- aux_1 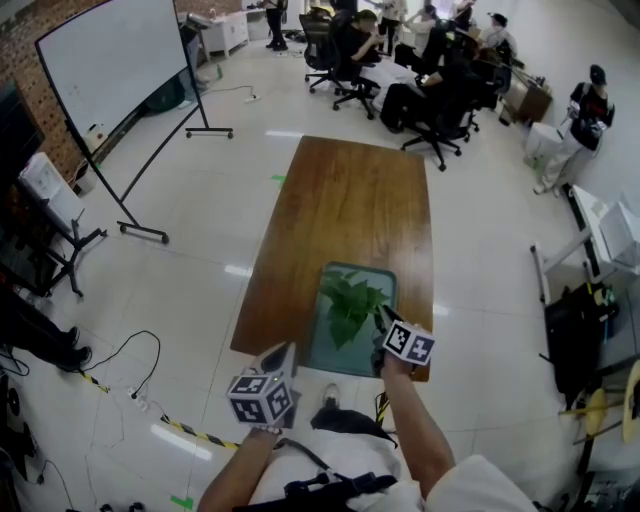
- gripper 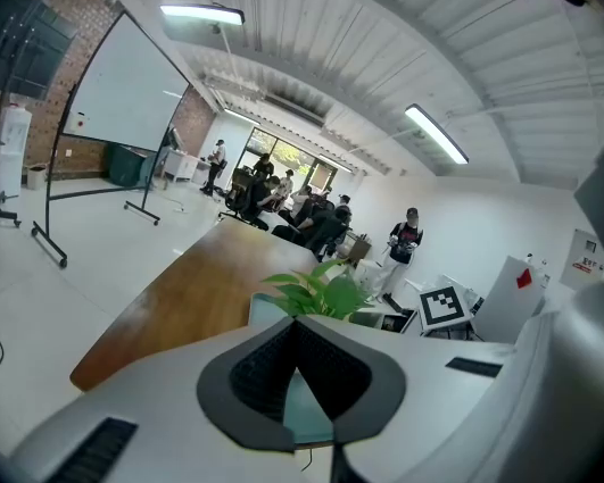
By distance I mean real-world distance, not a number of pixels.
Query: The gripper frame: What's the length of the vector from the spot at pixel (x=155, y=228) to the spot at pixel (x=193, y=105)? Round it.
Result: ~3.7 metres
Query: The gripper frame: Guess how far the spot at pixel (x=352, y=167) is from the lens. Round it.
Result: ~4.8 metres
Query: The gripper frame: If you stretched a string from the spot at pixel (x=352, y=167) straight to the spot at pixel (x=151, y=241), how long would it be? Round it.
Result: ~5.1 metres
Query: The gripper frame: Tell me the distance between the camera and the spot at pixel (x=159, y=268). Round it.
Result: ~1.3 metres
